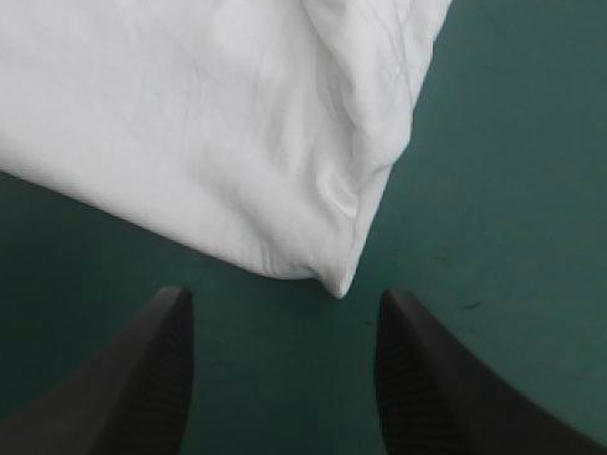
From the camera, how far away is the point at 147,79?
264 millimetres

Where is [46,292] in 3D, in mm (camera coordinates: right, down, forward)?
(-112, 28, 267)

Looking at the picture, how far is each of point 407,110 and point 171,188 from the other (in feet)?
0.346

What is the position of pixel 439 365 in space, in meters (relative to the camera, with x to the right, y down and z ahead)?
(0.020, 0.020, 0.093)

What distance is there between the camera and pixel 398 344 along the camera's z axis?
10.5cm

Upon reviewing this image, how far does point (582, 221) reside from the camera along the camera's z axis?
10.38 inches

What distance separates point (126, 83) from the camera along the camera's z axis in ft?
0.867

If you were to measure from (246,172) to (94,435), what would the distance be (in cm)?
19.4

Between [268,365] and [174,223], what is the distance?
2.85 inches

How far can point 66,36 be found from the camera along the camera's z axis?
26.5cm

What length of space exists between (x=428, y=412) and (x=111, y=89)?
0.219 m

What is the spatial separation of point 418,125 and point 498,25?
2.23 inches

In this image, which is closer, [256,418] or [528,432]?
[528,432]

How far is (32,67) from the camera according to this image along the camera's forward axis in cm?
26.4

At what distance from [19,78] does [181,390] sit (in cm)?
20.7

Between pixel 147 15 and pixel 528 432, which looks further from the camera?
pixel 147 15

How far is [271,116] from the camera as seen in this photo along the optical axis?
260 mm

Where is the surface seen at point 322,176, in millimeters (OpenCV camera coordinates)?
(8, -21, 255)

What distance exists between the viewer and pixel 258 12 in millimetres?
263

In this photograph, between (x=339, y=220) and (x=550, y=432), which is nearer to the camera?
(x=550, y=432)

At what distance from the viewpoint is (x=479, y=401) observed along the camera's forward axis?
0.084m
